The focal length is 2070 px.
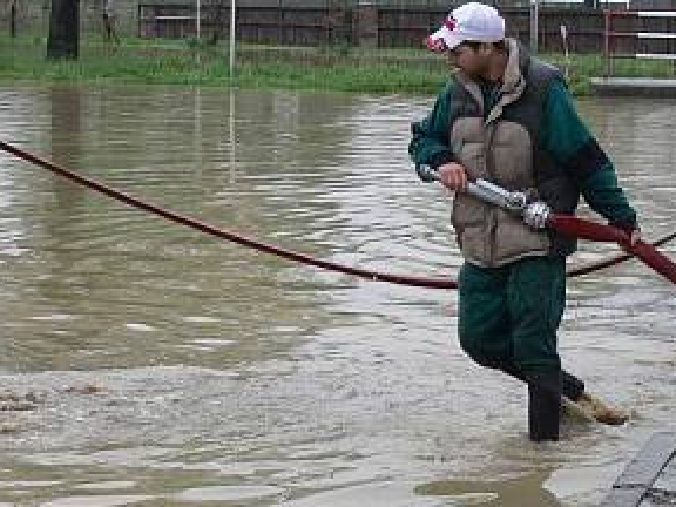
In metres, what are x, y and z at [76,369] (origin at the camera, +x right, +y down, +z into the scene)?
(-1.20, 0.53, 9.51)

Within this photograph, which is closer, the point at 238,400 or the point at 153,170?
the point at 238,400

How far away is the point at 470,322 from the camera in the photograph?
25.7 feet

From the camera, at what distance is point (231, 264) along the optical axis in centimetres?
1291

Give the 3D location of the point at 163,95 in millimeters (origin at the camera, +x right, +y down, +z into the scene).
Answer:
(-2642, -2394, 31249)

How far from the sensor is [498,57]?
7571 mm

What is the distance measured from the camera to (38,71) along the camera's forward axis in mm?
37091

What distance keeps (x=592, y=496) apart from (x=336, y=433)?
137 centimetres

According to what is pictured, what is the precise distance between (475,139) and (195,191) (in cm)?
948

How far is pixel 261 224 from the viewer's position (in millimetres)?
14828

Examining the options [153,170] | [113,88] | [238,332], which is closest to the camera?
[238,332]

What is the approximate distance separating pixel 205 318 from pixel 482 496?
3941 millimetres

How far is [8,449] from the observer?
7.88 meters

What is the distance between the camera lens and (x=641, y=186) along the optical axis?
17.7m

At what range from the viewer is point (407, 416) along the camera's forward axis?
855 centimetres

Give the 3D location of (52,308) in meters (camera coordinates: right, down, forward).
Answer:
(-1.54, 0.30, 11.16)

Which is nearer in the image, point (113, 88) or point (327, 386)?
point (327, 386)

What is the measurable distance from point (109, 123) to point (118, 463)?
17530 mm

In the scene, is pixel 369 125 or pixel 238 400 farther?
pixel 369 125

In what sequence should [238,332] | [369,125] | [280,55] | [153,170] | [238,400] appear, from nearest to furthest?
[238,400] < [238,332] < [153,170] < [369,125] < [280,55]

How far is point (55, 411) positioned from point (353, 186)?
9.27 metres

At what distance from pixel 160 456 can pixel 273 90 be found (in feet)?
83.5

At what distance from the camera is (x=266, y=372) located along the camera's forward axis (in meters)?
9.47
